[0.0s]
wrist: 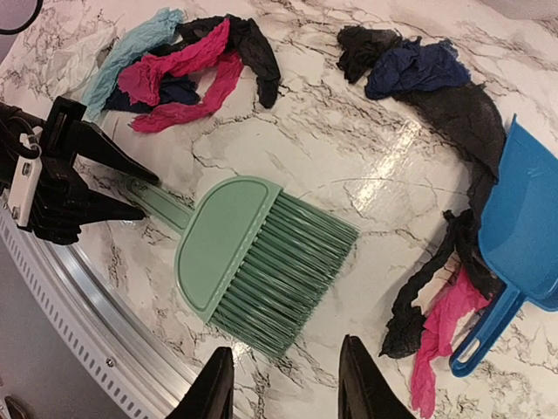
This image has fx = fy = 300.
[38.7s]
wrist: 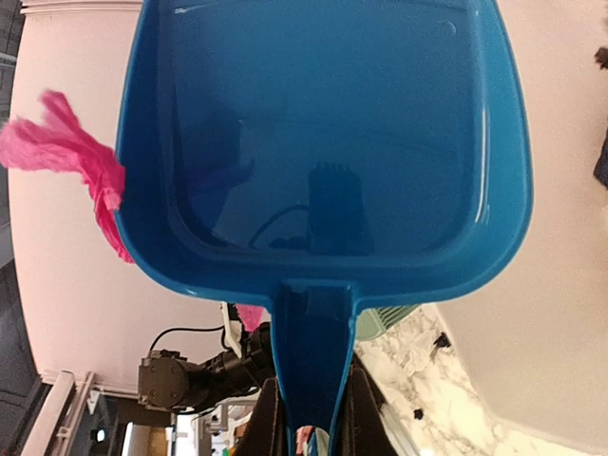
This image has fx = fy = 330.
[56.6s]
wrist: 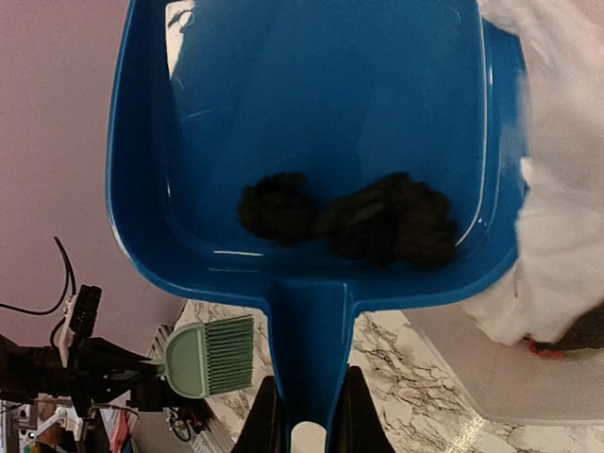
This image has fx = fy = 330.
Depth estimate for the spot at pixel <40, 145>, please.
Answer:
about 19.3 inches
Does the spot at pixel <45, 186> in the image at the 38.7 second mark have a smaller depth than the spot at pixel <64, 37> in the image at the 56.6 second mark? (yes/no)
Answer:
no
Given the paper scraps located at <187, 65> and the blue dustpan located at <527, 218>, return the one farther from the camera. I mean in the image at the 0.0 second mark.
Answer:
the paper scraps
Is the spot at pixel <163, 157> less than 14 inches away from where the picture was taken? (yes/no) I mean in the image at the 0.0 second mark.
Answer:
yes
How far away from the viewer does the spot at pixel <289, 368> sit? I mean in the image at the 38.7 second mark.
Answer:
about 3.0 inches
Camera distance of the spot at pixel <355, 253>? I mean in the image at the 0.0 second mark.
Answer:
about 8.1 inches
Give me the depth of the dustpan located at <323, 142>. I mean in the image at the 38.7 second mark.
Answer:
about 3.8 inches
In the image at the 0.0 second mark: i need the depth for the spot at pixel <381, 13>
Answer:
about 8.1 inches
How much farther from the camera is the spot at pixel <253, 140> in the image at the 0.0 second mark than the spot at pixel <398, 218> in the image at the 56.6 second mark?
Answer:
5.5 inches
